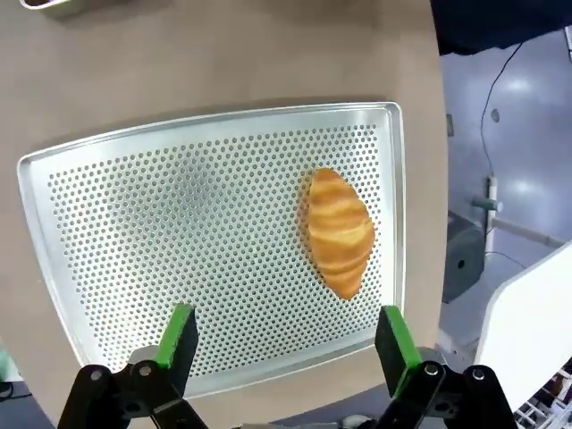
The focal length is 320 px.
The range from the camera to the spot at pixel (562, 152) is 73.2 inches.
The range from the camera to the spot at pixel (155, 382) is 3.2 inches.
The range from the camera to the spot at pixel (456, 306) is 67.1 inches.
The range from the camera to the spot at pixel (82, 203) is 10.5 inches.
